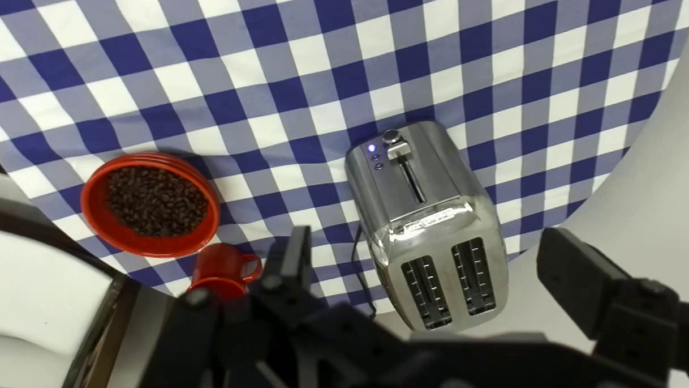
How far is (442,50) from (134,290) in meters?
0.810

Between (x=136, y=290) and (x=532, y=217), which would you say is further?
(x=136, y=290)

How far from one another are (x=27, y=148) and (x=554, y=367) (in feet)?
2.035

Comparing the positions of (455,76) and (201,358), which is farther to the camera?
(455,76)

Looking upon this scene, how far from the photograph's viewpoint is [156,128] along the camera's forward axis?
52.2 cm

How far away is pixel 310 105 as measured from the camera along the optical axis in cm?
53.0

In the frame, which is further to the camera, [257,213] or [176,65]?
[257,213]

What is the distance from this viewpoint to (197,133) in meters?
0.533

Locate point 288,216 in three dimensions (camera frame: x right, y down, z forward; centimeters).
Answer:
(-8.6, 3.5, 63.5)

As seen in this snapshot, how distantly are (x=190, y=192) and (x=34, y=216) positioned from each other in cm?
46.5

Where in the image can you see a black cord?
[361,280]

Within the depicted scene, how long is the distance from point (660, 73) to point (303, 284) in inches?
25.93

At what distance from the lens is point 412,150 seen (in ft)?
1.658

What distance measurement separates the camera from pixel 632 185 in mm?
720

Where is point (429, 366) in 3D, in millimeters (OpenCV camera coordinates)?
(16, 32, 77)

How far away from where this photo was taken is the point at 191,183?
0.538 m

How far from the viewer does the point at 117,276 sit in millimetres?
875

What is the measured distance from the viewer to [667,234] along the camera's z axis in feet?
2.614
